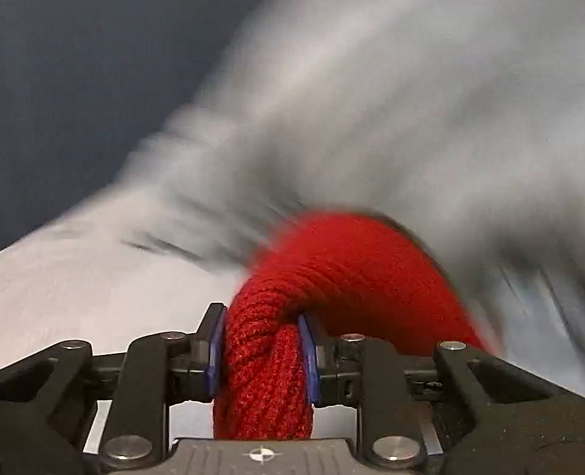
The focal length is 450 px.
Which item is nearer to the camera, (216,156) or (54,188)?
(216,156)

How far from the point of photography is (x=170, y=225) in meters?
0.723

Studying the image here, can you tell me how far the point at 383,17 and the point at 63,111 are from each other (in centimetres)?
83.1

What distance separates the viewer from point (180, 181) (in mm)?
689

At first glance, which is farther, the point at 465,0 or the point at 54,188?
the point at 54,188

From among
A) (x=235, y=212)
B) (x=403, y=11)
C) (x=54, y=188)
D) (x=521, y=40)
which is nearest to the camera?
(x=521, y=40)

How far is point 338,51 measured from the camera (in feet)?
1.215

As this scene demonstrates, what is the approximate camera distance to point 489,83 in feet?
1.012

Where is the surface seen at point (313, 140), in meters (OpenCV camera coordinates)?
(0.020, -0.090, 0.418)

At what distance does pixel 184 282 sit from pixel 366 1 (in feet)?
1.383

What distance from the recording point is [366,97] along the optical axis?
0.359 meters

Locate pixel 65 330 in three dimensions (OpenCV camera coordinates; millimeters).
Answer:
(-317, 135, 580)

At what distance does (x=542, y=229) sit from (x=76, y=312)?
60.5 centimetres

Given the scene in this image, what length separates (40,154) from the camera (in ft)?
3.052

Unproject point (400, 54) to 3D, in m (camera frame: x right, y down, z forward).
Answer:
(0.088, -0.145, 0.338)

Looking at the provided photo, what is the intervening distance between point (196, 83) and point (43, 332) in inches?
26.87

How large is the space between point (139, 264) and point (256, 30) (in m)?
0.664

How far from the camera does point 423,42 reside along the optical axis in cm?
33.0

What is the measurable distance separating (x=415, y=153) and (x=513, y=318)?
166mm

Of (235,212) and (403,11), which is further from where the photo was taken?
(235,212)

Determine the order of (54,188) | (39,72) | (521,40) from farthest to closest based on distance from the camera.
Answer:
(54,188), (39,72), (521,40)

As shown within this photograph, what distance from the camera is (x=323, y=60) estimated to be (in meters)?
0.382

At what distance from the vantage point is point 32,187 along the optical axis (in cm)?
94.7
